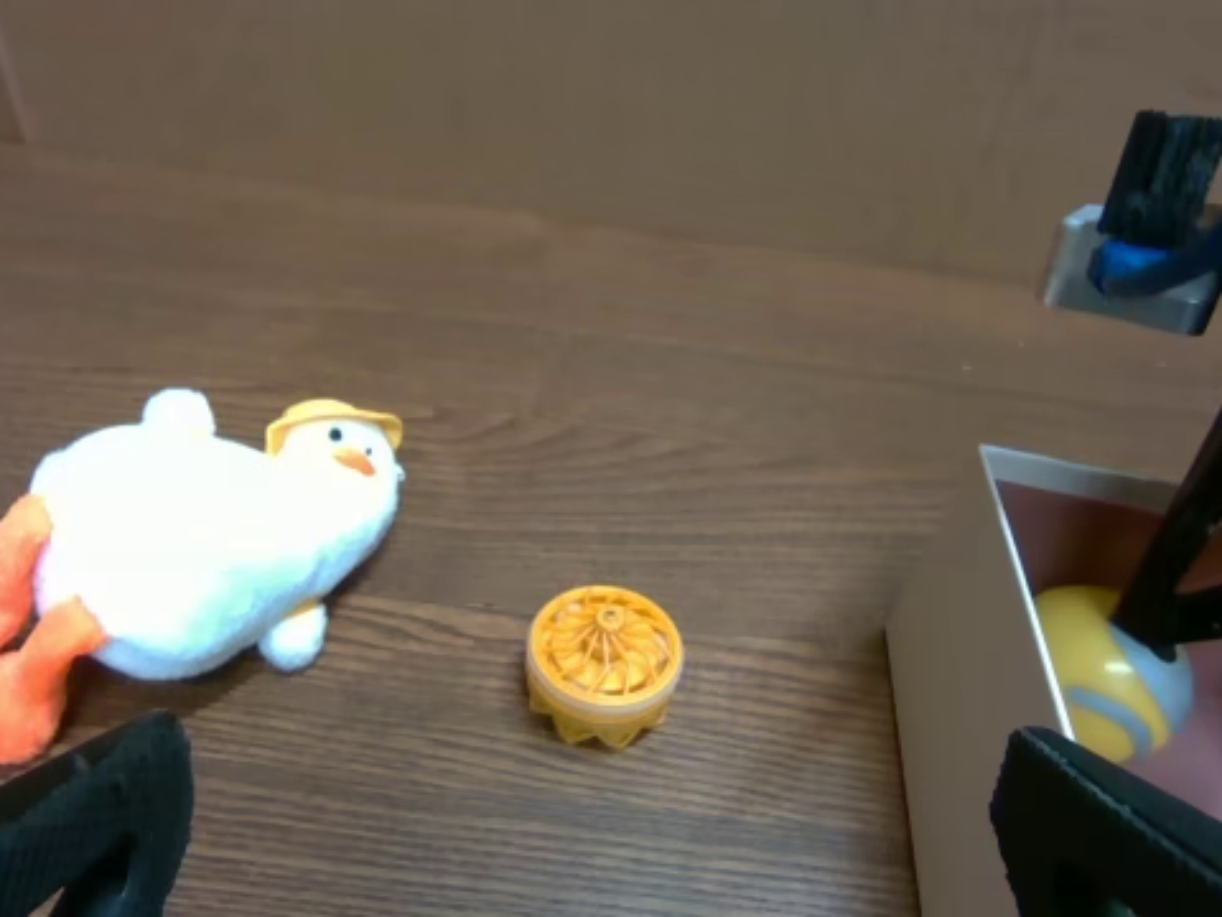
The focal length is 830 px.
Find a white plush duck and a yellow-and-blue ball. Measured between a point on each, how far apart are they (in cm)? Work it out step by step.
White plush duck: at (179, 543), depth ~ 23.6 cm
Yellow-and-blue ball: at (1123, 689), depth ~ 24.8 cm
Gap in the image plane ~ 28.3 cm
Depth gap = 24.8 - 23.6 = 1.2 cm
Distance = sqrt(gap in the image plane**2 + depth gap**2) = sqrt(28.3**2 + 1.2**2) = 28.3 cm
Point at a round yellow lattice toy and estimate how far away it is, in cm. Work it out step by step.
Location: (604, 638)
Opposite edges: (529, 657), (678, 674)
Size in the image = sqrt((678 - 529)**2 + (674 - 657)**2) = 150 px
True size ~ 4.8 cm
Depth = focal length * true size / size in the image = 830 * 4.8 / 150 = 26.6 cm
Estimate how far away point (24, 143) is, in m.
0.59
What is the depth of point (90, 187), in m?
0.55
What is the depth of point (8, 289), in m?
0.44
